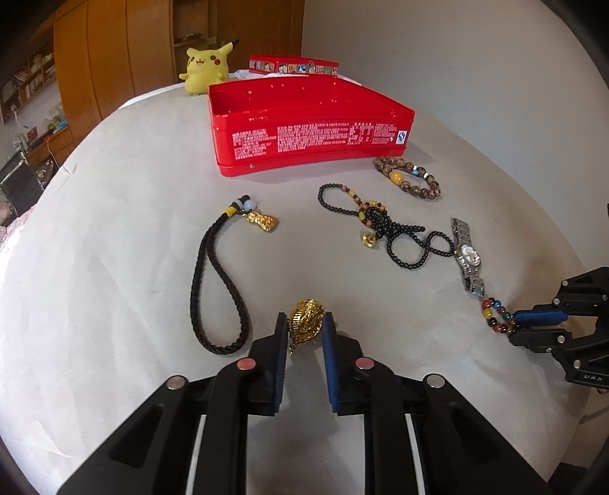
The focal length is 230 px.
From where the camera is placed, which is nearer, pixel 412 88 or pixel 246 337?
pixel 246 337

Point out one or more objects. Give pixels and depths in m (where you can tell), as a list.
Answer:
- black braided cord (217, 289)
- red tin (312, 126): 0.206 m
- brown bead bracelet (409, 177)
- black bead necklace (381, 225)
- bed (114, 236): 0.162 m
- gold pendant (306, 324): 0.124 m

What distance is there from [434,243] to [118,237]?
0.930 ft

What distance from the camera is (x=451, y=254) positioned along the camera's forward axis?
0.567 feet

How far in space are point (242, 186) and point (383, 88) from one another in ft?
5.04

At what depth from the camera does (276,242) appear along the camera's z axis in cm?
16.9

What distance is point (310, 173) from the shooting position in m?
0.23

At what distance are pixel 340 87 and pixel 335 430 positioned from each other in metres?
0.49

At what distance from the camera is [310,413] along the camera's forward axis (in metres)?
0.10

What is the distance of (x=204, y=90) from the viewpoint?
46.9 cm

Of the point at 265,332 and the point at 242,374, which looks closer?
the point at 242,374

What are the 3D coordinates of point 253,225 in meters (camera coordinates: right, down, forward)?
(-0.040, -0.026, 0.178)

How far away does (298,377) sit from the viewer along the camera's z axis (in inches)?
4.43

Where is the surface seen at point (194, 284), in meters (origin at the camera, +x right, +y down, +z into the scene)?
(-0.072, 0.016, 0.140)

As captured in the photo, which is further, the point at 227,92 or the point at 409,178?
the point at 227,92

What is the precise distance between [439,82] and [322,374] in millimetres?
1364

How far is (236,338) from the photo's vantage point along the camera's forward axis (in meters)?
0.12

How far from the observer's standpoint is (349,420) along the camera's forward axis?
0.10 metres
